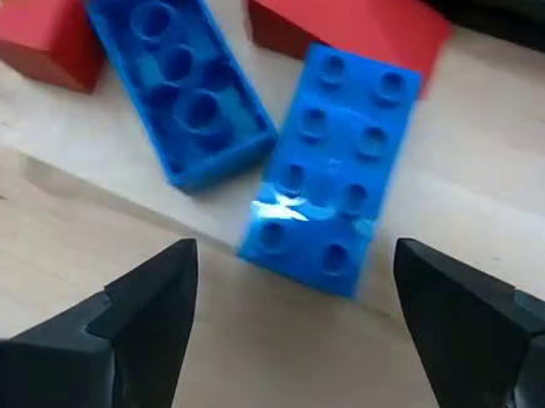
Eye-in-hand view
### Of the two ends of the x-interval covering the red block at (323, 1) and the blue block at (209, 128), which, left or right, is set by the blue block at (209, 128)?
left

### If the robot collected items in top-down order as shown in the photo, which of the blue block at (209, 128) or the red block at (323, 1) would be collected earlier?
the red block

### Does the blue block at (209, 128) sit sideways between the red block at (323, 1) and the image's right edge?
no

